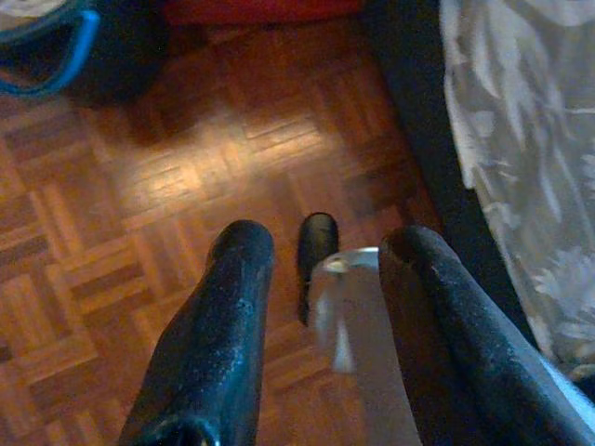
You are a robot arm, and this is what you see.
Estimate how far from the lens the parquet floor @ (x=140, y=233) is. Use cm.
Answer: 62.3 centimeters
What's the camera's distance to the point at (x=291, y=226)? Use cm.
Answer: 62.5 centimeters
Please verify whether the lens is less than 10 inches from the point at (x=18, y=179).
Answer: no
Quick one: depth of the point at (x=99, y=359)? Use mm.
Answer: 620 millimeters
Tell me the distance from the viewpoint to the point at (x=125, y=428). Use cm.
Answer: 5.4 centimeters
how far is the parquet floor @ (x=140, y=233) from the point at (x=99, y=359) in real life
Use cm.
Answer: 21.8 centimeters
